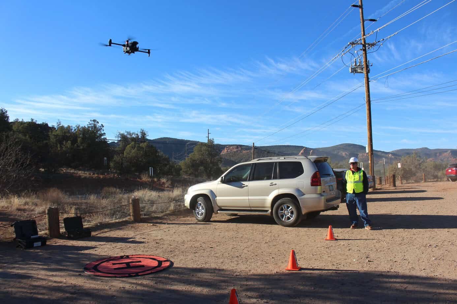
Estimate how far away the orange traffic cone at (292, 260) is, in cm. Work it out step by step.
Endpoints: (294, 249), (287, 270)
Real size ~ 35.5 cm
Apparent size = sqrt((294 - 287)**2 + (270 - 249)**2) = 22 px
Focal length ~ 360 px
Depth = focal length * real size / apparent size = 360 * 35.5 / 22 = 580.9 cm
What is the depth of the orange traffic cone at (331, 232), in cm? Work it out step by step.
Endpoints: (330, 225), (330, 240)
Real size ~ 35.1 cm
Apparent size = 240 - 225 = 15 px
Depth = focal length * real size / apparent size = 360 * 35.1 / 15 = 842.4 cm
